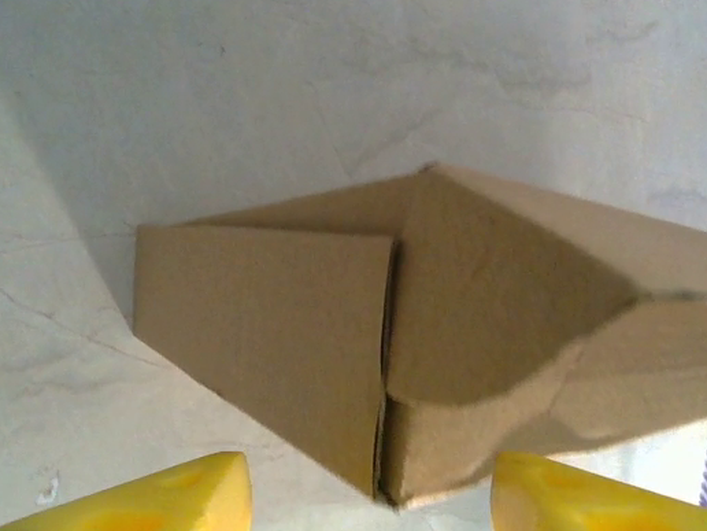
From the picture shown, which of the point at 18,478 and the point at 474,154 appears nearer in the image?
the point at 18,478

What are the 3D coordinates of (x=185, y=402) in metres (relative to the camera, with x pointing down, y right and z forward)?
(0.053, -0.064, 0.206)

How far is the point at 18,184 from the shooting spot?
0.552ft

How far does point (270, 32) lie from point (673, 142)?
35.4 centimetres

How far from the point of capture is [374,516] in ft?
0.884

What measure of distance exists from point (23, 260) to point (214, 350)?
8.3 cm

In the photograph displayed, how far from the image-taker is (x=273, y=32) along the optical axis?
8.40 inches

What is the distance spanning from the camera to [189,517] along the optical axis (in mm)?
67

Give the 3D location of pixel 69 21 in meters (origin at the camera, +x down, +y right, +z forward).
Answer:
(-0.077, -0.090, 0.172)

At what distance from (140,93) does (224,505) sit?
0.503ft

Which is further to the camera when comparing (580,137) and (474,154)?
(580,137)

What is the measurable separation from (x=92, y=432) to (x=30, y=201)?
81mm

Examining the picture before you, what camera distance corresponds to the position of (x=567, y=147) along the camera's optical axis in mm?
336

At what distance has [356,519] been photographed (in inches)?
10.34

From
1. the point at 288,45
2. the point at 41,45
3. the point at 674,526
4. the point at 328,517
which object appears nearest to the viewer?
the point at 674,526

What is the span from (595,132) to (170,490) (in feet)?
1.166

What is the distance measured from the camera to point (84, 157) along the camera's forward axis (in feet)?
0.585

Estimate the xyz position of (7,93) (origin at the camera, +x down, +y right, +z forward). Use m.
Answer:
(-0.052, -0.104, 0.165)

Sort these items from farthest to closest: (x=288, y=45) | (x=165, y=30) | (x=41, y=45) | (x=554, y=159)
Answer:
1. (x=554, y=159)
2. (x=288, y=45)
3. (x=165, y=30)
4. (x=41, y=45)

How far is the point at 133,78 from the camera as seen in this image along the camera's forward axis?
18.5 centimetres

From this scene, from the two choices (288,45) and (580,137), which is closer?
(288,45)

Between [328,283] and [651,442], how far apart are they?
46.9 cm

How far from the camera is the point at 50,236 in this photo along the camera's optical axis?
175 millimetres
